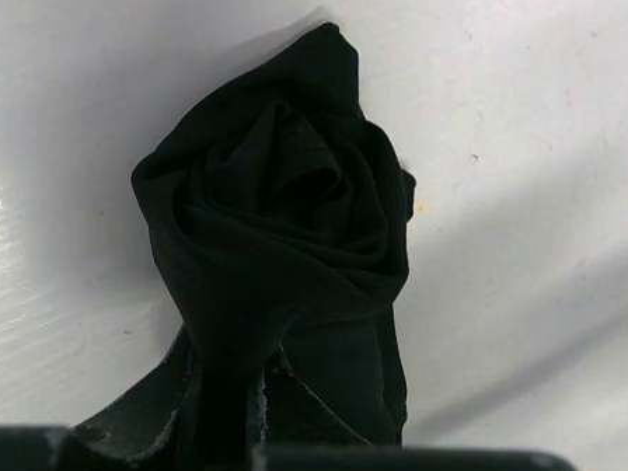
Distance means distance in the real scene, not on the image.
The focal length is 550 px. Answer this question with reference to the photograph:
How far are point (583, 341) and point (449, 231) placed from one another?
0.122m

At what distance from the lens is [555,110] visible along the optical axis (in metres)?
0.186

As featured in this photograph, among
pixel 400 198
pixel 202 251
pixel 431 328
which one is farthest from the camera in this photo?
pixel 431 328

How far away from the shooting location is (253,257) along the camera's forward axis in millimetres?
121

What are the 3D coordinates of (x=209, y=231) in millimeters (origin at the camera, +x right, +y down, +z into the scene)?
(-23, -1, 121)

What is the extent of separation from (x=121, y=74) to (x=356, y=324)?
4.14 inches

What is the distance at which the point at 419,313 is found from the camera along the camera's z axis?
8.19 inches

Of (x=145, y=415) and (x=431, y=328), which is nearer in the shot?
(x=145, y=415)

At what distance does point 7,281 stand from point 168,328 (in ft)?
0.159

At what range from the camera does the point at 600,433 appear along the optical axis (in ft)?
1.084

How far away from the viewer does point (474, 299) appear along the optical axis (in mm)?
218

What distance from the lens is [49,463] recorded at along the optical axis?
0.100ft

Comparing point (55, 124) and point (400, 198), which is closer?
point (55, 124)

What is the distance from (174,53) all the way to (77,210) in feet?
0.148

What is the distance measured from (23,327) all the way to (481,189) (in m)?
0.148

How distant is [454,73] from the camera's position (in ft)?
0.533

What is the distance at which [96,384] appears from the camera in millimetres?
160

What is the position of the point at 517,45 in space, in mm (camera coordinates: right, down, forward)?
(58, -54, 167)

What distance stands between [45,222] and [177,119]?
41 millimetres

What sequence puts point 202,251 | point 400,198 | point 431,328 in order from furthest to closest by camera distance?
point 431,328
point 400,198
point 202,251

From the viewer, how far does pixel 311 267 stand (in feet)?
0.419

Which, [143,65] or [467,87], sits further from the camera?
[467,87]

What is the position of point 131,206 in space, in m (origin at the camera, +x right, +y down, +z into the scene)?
(-0.047, -0.007, 0.139)
